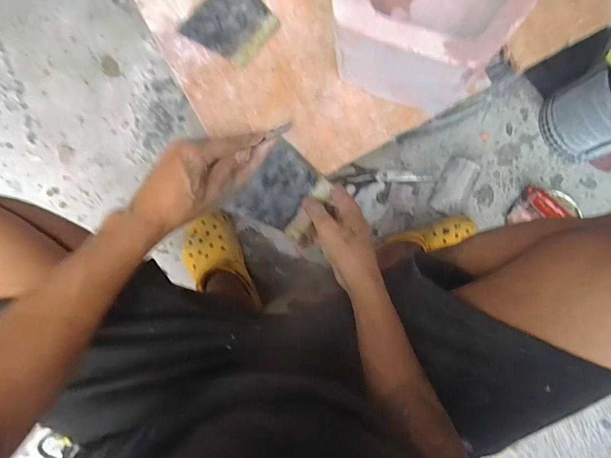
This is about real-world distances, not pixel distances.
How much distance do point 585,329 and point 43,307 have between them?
448 mm

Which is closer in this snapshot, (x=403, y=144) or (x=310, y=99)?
(x=310, y=99)

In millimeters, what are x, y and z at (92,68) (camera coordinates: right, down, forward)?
(-425, -325, 787)

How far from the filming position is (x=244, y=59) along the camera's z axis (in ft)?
1.58

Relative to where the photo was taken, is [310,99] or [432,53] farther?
[310,99]

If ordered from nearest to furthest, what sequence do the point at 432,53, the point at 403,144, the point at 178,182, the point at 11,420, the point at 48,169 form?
the point at 11,420, the point at 432,53, the point at 178,182, the point at 403,144, the point at 48,169

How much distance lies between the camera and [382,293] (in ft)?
1.22

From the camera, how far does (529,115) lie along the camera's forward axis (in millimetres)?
690

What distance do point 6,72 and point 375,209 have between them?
2.624 feet

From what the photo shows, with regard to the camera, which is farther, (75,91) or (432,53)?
(75,91)

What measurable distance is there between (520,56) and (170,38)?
0.46m

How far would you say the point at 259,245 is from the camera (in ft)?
2.43

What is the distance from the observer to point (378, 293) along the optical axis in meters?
0.37

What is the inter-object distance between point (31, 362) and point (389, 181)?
58.9cm

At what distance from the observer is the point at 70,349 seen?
323 millimetres

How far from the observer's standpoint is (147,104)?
0.79 meters

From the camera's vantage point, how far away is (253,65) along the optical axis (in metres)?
0.48

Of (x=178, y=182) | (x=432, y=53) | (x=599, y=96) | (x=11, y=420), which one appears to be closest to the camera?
(x=11, y=420)

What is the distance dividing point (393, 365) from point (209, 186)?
273mm

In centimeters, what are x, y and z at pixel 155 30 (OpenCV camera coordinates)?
(-19.2, -25.9, 49.8)

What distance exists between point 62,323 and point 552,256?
1.379 feet

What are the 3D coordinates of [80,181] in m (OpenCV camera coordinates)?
(-0.448, -0.096, 0.790)

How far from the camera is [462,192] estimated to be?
0.69 m
